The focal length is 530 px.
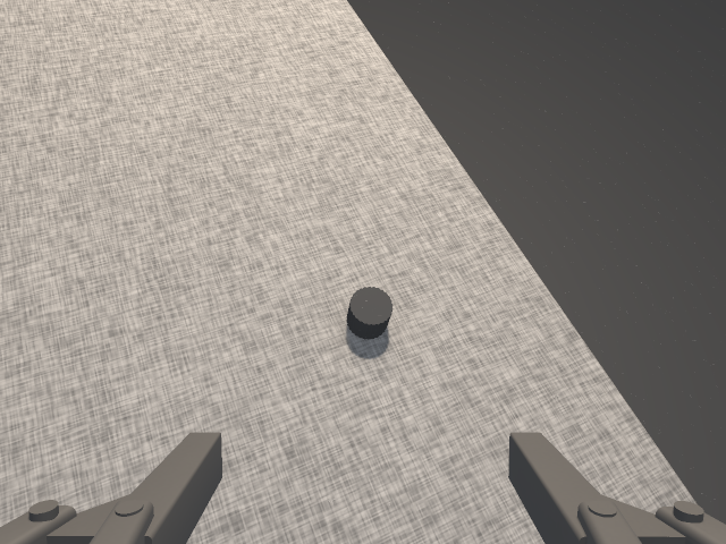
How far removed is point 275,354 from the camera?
0.369 meters

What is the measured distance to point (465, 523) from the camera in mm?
326

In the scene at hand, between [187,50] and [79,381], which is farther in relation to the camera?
[187,50]

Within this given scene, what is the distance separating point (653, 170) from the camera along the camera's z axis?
1.817m

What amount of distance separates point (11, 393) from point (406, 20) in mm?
2104

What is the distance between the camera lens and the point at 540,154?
70.42 inches

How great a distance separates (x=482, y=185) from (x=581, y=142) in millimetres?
451

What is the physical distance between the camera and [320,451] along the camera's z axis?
338 millimetres

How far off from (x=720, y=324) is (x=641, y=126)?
0.802m

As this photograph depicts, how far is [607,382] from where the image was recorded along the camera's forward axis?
38.9 centimetres

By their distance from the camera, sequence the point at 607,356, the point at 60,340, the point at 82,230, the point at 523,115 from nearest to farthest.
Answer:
the point at 60,340
the point at 82,230
the point at 607,356
the point at 523,115

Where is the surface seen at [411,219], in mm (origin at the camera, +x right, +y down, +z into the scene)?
(41, -44, 448)

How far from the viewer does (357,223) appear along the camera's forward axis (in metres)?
0.438

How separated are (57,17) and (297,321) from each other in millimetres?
411

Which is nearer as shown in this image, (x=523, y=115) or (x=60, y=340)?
(x=60, y=340)

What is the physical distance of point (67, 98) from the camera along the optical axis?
0.472 metres

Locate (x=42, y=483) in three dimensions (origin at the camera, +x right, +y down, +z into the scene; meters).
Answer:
(-0.186, 0.123, 0.309)
